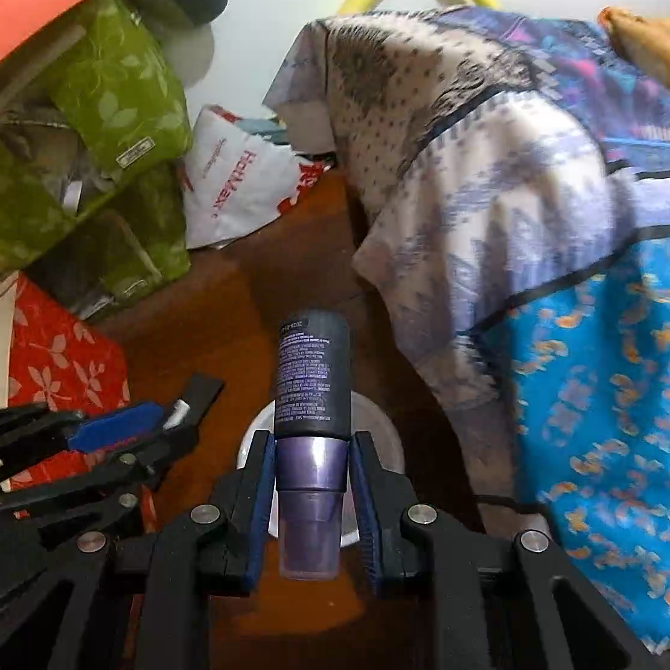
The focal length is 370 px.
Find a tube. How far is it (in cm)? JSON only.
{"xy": [312, 409], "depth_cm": 11.1}
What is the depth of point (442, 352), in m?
0.239
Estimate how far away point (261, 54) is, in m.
0.709
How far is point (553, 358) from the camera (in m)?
0.166
